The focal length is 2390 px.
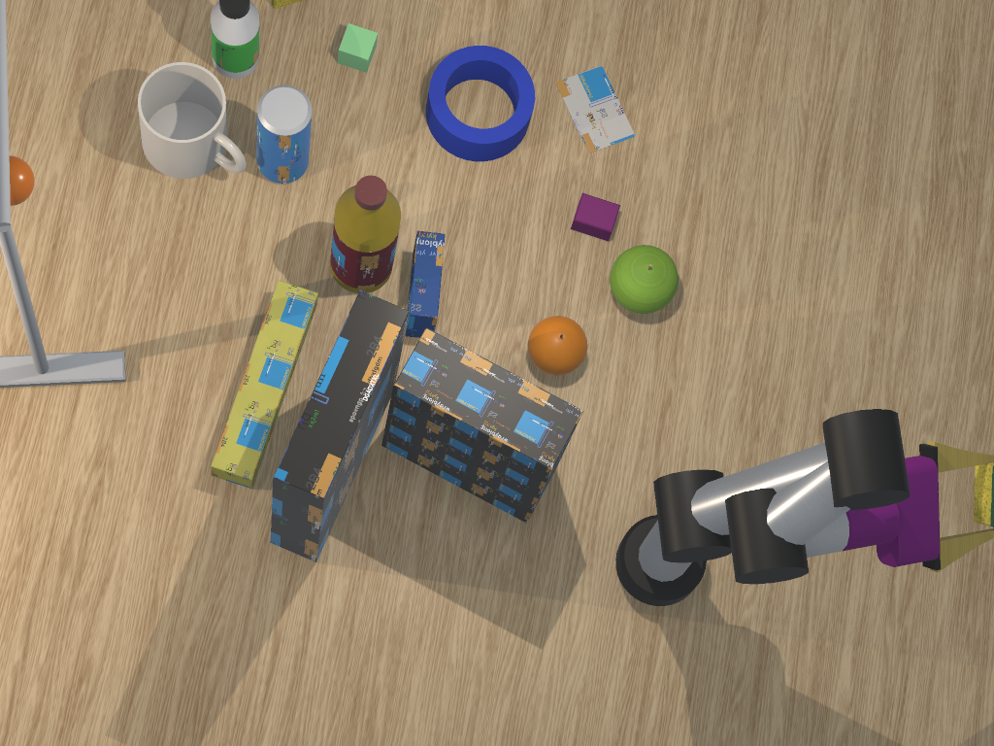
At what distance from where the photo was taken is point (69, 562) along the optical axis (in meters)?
2.30

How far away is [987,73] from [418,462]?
0.75 metres

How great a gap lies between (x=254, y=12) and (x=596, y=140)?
379 millimetres

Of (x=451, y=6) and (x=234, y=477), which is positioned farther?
(x=451, y=6)

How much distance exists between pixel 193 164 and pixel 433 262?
0.869 ft

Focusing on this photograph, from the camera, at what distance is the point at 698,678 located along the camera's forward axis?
232.7 centimetres

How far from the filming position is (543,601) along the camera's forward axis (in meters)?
2.33

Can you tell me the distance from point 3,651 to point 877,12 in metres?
1.13

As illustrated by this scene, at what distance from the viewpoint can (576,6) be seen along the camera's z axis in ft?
8.30

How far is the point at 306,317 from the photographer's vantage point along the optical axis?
2.36 meters

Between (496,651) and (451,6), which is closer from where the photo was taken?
(496,651)

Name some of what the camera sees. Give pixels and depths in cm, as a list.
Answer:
- bottle (235, 37): 237.5 cm
- box (337, 425): 210.6 cm

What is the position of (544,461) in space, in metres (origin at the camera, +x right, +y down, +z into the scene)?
(0.043, 0.080, 2.163)

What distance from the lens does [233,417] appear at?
2.32m

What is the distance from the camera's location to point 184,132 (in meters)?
2.44

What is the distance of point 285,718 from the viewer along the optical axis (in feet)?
7.47

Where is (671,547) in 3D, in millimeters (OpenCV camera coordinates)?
(156, 156, 2142)
